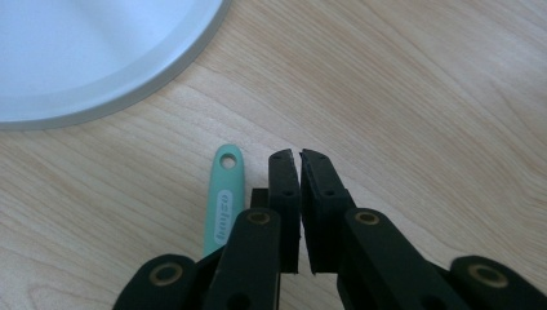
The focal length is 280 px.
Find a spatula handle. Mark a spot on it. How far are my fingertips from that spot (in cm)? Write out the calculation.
Where the fingertips would meet: at (295, 171), depth ~ 11.2 cm
Spatula handle: at (223, 194), depth ~ 13.3 cm
Forward = object depth - fingertip depth = 13.3 - 11.2 = 2.1 cm
Right of the fingertips ~ -3.2 cm
Down from the fingertips ~ 1.2 cm
Straight-line distance = sqrt(forward**2 + right**2 + down**2) = sqrt(2.1**2 + (-3.2)**2 + 1.2**2) = 4.0 cm
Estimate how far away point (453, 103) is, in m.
0.162
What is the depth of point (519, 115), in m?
0.165
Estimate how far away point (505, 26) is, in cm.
17.4
